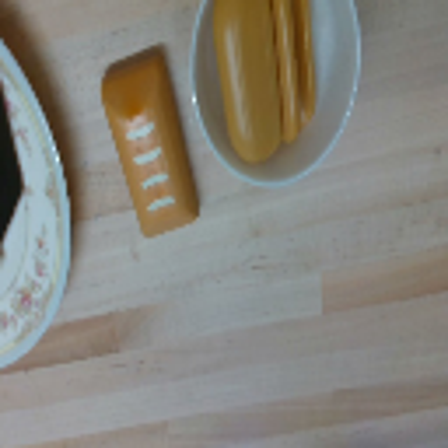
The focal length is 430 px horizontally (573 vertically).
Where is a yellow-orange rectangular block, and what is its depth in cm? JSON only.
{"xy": [148, 141], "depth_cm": 31.5}
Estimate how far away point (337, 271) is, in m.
0.382
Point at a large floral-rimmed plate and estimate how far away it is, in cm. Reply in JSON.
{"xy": [26, 229], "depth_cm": 34.6}
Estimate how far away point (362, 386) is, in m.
0.422
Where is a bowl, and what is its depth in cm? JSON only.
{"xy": [337, 106], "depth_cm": 30.6}
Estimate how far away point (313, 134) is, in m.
0.319
